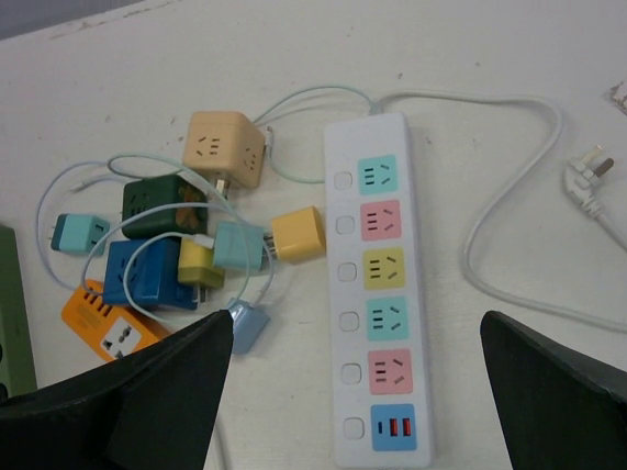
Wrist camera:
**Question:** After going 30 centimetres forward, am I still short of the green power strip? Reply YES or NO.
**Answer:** NO

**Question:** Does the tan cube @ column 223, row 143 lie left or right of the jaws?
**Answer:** I'm going with left.

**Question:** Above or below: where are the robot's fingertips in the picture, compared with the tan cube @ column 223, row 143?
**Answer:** In the picture, the robot's fingertips are below the tan cube @ column 223, row 143.

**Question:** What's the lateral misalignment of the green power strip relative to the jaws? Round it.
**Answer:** 34 centimetres left, roughly.

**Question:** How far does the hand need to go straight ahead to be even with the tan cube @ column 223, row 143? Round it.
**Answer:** Around 25 centimetres to go.

